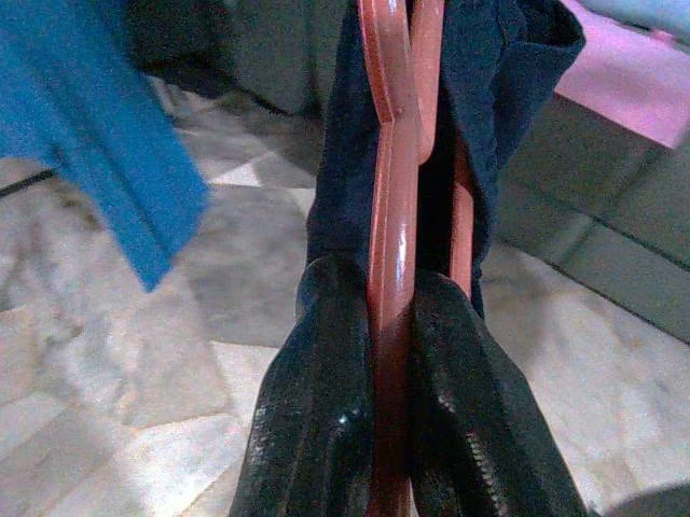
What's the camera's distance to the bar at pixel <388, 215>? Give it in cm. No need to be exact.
8 cm.

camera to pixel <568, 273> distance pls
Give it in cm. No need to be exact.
93 cm.

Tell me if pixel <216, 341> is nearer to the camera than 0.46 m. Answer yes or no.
No.

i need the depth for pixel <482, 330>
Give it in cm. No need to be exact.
7 cm.

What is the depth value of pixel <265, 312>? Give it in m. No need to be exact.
0.85 m.

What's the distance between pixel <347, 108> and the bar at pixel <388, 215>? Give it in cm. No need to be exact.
5 cm.

